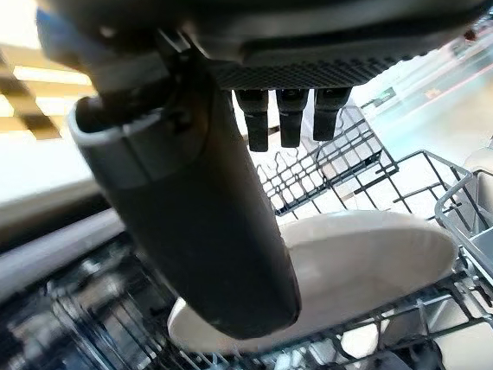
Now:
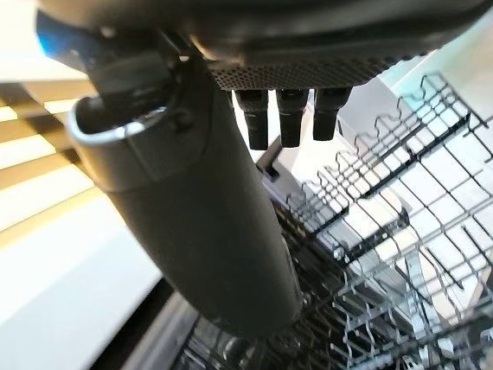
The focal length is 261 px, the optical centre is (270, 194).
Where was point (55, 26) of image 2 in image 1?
on the gripper
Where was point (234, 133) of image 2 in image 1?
on the gripper
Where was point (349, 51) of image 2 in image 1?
on the gripper
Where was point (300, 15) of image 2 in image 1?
on the gripper
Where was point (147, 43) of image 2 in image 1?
on the gripper
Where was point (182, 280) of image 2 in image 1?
on the gripper
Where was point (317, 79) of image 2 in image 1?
on the gripper
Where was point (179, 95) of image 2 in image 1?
on the gripper
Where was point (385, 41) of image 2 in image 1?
on the gripper
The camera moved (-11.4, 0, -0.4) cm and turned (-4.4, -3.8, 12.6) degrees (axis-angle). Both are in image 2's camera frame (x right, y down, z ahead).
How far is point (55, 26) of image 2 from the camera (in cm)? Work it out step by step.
In image 1: it moves with the camera, so can't triangulate
Depth ≈ 4.3 cm
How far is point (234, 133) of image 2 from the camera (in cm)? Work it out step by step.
In image 1: it moves with the camera, so can't triangulate
Depth ≈ 6.2 cm
